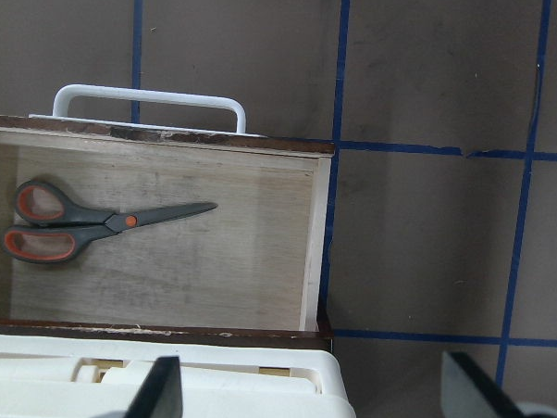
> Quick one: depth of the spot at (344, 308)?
Around 21.5 inches.
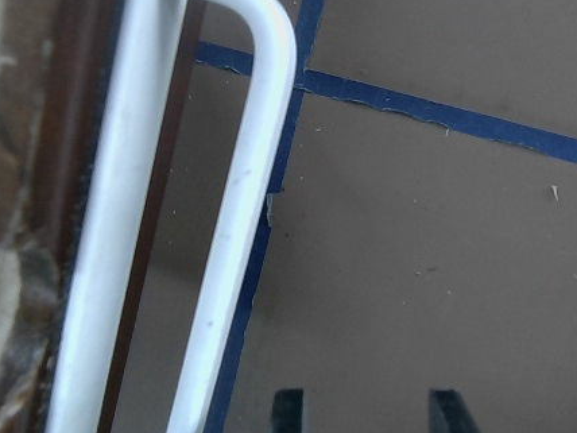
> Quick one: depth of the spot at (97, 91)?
Around 4.7 inches.
